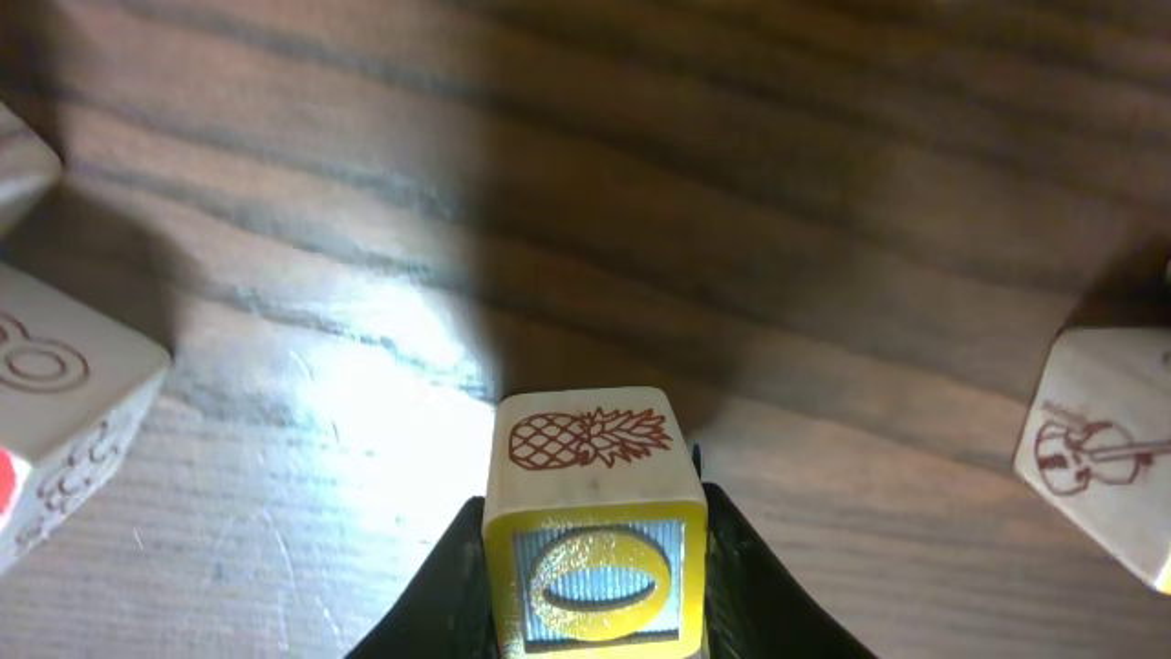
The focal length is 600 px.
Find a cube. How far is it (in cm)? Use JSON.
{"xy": [595, 506], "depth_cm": 7.8}
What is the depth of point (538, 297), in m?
0.096
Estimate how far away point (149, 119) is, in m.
0.083
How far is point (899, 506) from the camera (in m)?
0.116
